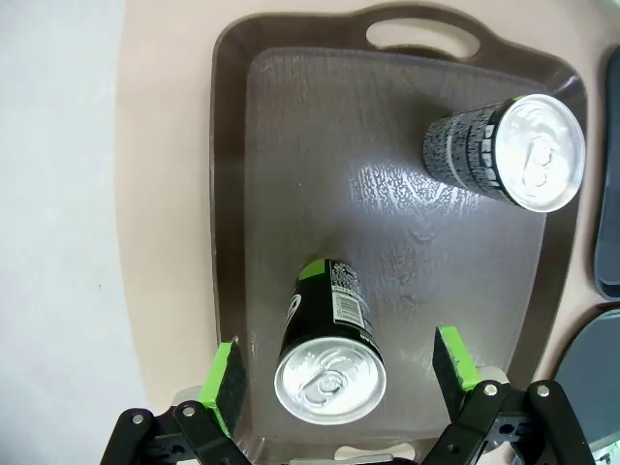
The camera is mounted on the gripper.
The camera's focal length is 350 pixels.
**Tell me which of the can at pixel <334, 321> and point <590, 235> sits nearer to the lens. Reply in plain English.**
The can at pixel <334, 321> is closest.

**What is the distance between the camera and point <169, 398>? Reply in plain English.**
Close to 30.7 cm.

**depth from camera for point <72, 313>
Reply in plain English.**
The depth is 28.5 cm.

**What's the depth to point <570, 67>? Reply in plain English.**
It's roughly 19.6 cm from the lens.

**depth from camera for point <495, 88>
Reply in plain English.**
I'd say 22.5 cm.

**What's the camera depth reading for point <256, 238>? Reply in plain English.**
Its depth is about 25.8 cm.

**how far away is point <570, 67> from the can at pixel <334, 321>
Reply in plain English.**
I'd say 26.0 cm.

**At what distance from the camera does point <514, 64> appear? Reply in plain English.**
Its depth is about 21.2 cm.

